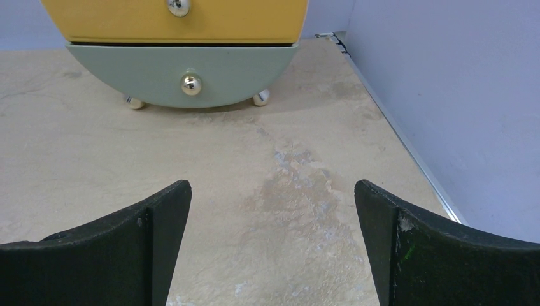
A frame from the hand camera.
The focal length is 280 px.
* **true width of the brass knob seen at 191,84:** 0.020 metres.
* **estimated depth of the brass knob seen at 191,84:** 0.278 metres.
